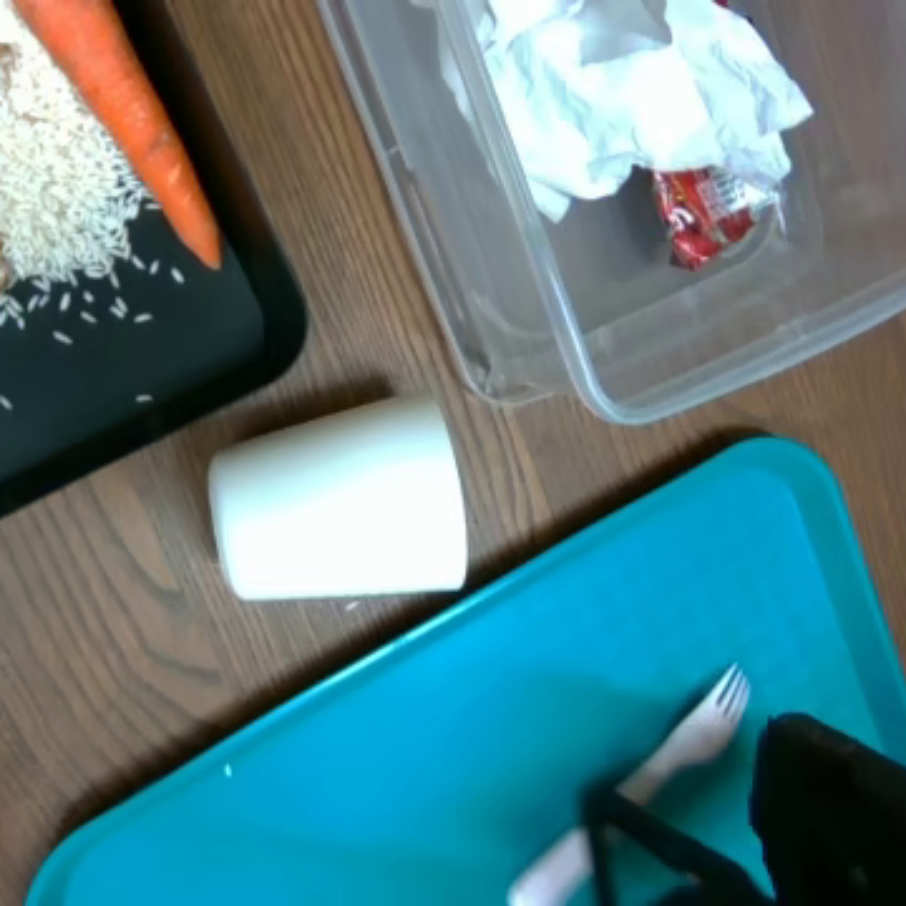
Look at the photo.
If I put my fingers on the left side of the carrot, from the camera's view, are they between the carrot and the white cup?

no

If the white cup tows the carrot behind it, which way is the pair heading in the image, left or right?

right

If the right half of the photo were blacked out, could you still see the part of the black tray at pixel column 109, row 391?

yes

